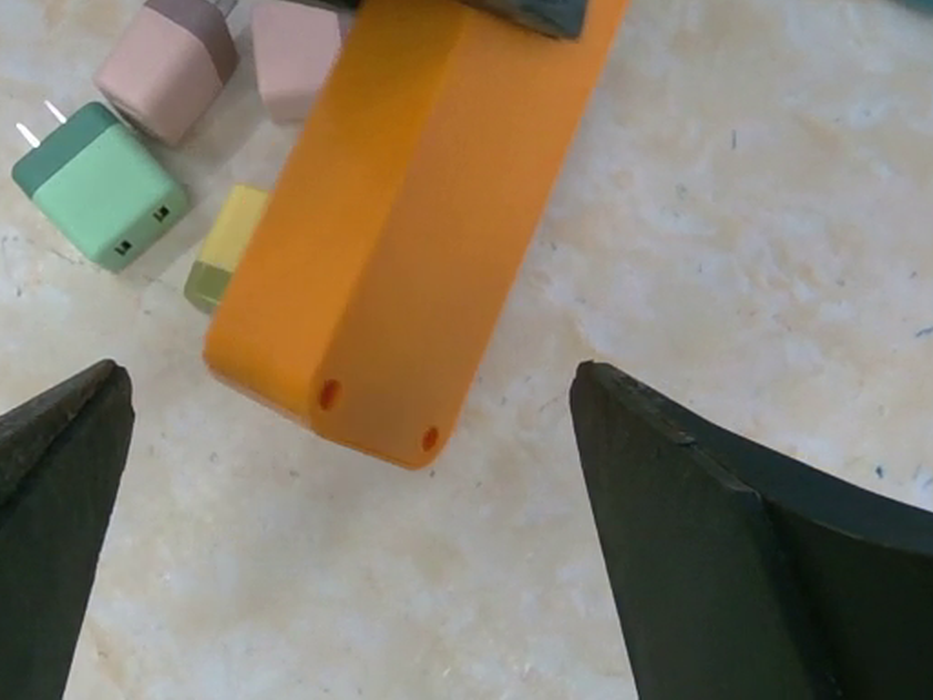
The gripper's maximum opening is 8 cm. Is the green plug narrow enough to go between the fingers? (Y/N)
Y
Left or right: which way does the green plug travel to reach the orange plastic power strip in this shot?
Right
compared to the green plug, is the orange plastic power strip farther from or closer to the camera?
Closer
